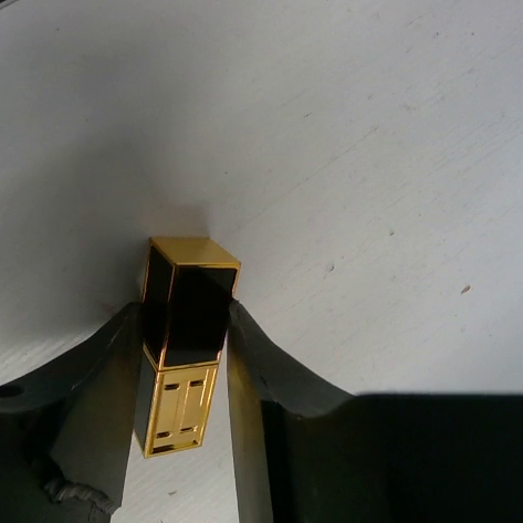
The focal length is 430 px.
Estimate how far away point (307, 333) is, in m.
0.193
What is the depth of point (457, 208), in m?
0.203
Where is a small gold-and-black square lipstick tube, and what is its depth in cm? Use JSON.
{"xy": [191, 273], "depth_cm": 12.8}
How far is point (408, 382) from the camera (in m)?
0.246
